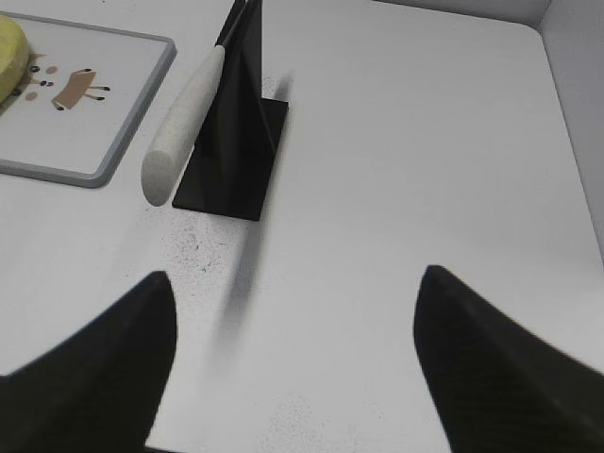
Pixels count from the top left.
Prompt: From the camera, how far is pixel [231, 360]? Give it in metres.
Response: 0.336 meters

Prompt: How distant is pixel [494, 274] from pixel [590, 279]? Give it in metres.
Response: 0.083 meters

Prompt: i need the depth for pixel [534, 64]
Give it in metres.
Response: 0.570 meters

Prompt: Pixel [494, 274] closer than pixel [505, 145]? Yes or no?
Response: yes

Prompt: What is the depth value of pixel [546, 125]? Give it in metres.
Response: 0.508 meters

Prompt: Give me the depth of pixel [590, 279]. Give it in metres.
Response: 0.397 meters

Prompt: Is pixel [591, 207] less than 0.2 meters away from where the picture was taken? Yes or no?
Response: no

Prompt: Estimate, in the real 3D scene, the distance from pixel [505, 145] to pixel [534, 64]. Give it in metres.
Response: 0.158 meters

